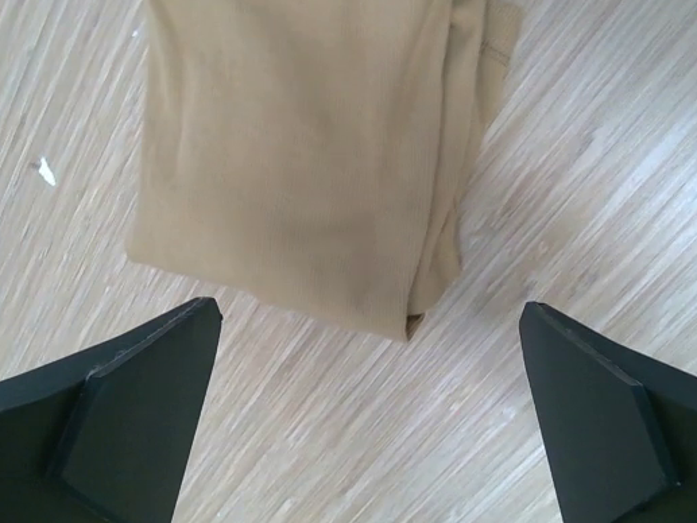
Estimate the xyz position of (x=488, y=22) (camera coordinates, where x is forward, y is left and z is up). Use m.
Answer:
(0.218, -0.059, 0.101)

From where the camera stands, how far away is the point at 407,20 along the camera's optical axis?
0.213 meters

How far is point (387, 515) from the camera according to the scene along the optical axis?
0.951ft

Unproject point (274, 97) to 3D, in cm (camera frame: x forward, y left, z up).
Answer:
(23.6, 3.3, 7.3)

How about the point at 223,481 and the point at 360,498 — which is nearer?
the point at 360,498

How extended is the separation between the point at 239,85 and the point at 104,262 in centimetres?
17.3

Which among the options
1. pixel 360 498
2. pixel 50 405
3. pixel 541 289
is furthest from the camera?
pixel 360 498

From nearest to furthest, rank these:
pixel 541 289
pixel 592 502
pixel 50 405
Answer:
pixel 50 405, pixel 592 502, pixel 541 289

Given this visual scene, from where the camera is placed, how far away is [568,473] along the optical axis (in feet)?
0.374

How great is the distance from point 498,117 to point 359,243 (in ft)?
0.280

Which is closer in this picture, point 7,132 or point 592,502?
point 592,502

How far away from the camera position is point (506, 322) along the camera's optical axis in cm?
24.8

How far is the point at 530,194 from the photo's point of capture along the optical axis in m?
0.235

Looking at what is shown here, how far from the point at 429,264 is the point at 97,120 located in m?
0.237

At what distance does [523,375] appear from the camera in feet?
0.814

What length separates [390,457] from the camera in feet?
0.932

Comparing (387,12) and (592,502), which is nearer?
(592,502)

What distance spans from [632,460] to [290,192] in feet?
0.594

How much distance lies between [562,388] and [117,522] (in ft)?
0.310

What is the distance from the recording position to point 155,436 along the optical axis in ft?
0.373

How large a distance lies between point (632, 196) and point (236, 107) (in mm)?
179

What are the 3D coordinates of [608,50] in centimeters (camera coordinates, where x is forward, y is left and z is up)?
(21.4, -10.9, 8.9)

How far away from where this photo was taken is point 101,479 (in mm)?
93
